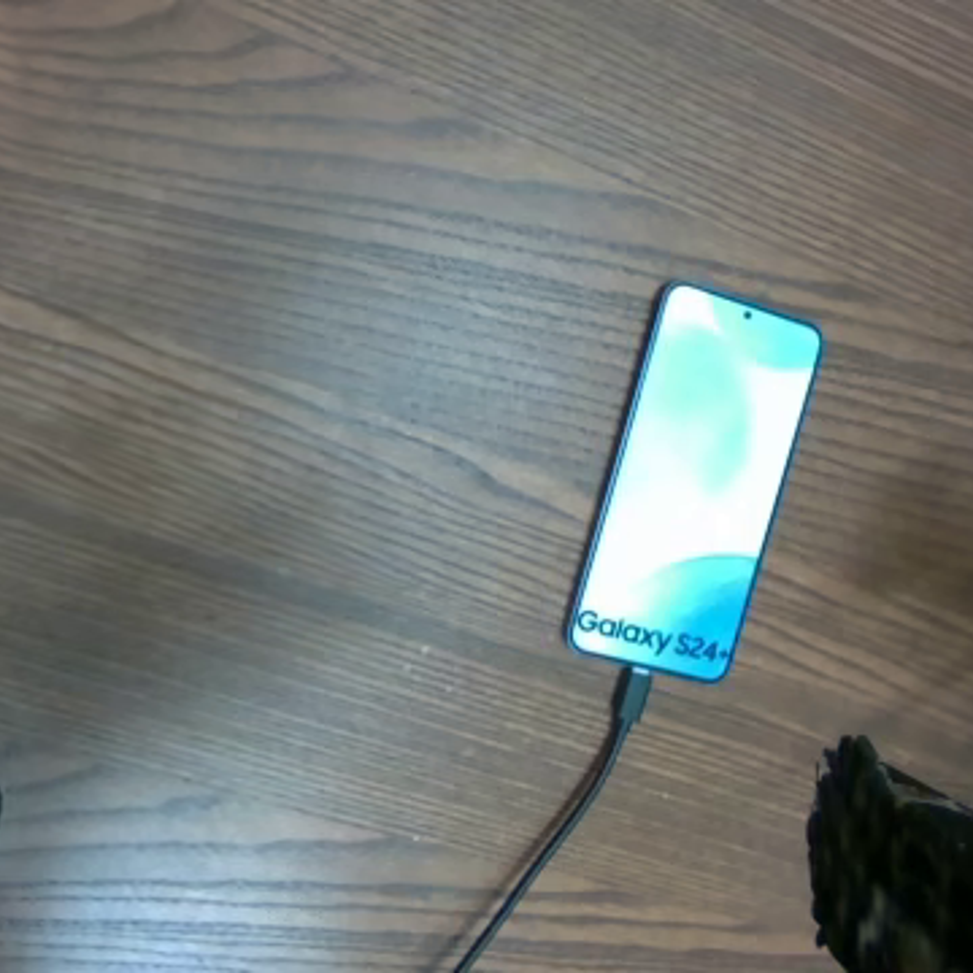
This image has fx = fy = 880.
axial distance tip to the phone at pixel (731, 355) (centimetres): 27.8
the phone side-to-side offset from the jaws (centimetres; use signs: + is right): 13.1
